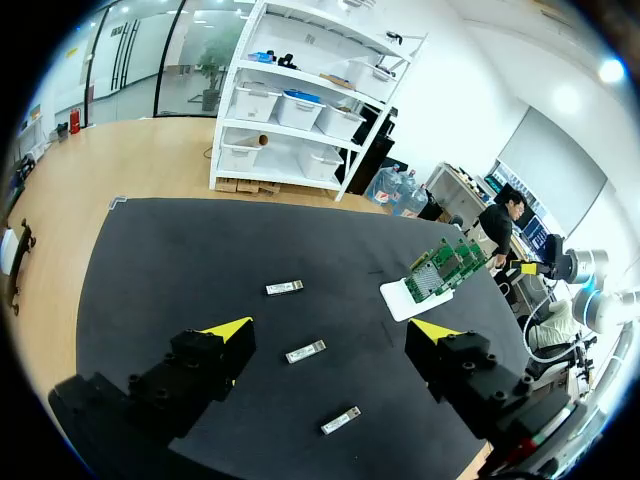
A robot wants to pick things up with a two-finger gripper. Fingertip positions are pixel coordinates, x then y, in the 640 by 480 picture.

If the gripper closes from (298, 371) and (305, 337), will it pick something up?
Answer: No

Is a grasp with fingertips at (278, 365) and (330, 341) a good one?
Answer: Yes

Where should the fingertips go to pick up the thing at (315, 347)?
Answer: [[299, 341], [310, 363]]

